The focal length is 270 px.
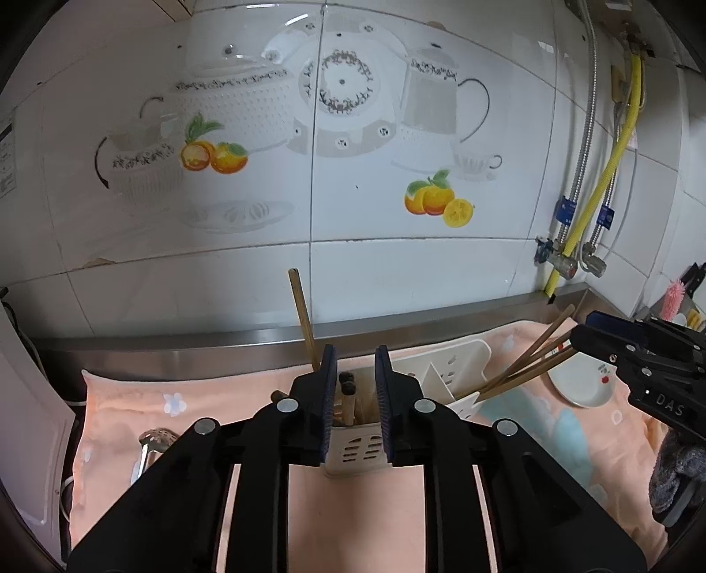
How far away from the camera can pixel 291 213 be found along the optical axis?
0.254 m

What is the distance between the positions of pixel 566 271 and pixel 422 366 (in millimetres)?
287

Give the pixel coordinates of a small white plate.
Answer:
(583, 381)

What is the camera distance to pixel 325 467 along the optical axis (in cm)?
25.7

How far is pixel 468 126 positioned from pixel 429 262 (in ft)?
0.574

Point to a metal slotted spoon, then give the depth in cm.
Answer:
(152, 443), 22.0 cm

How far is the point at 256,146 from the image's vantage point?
209 mm

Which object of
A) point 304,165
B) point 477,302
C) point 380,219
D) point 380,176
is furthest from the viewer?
point 477,302

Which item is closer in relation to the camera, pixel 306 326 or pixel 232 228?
pixel 306 326

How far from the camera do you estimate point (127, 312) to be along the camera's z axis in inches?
9.79

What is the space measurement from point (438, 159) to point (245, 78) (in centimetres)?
21.0

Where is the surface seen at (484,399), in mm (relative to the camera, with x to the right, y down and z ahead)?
(141, 125, 255)

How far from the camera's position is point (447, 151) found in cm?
25.9

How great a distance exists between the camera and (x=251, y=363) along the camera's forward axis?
0.306 meters

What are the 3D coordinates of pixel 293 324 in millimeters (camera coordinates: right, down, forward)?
(-76, 49, 326)

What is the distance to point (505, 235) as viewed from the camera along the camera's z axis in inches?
13.65

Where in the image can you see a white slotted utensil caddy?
[446,370]

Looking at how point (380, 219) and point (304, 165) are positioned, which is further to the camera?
point (380, 219)

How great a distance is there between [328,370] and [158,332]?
295mm

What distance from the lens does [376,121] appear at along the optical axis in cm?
22.5
